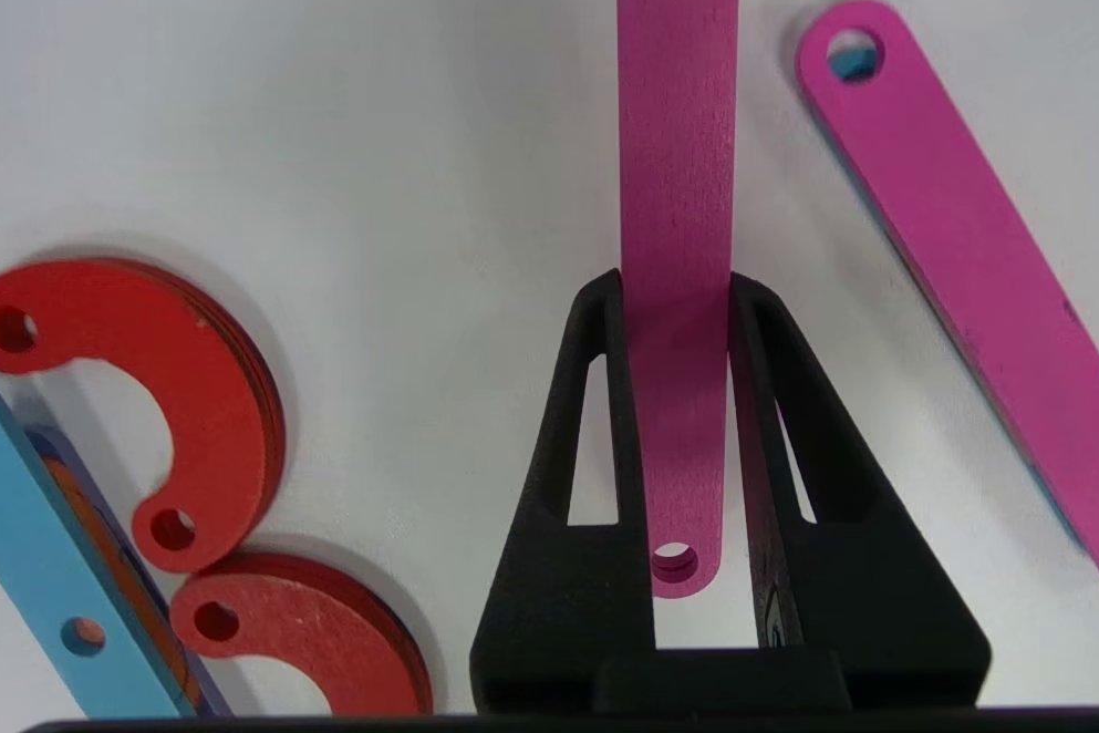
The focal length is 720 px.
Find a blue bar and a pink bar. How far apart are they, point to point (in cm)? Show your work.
Blue bar: pixel (22, 545), depth: about 14.6 cm
Pink bar: pixel (676, 135), depth: about 10.9 cm
Offset in the image plane: about 15.1 cm
Depth offset = 14.6 - 10.9 = 3.7 cm
Total distance = sqrt(offset in the image plane^2 + depth offset^2) = sqrt(15.1^2 + 3.7^2) = 15.5 cm
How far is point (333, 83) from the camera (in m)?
0.14
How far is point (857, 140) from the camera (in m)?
0.12
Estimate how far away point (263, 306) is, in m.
0.15
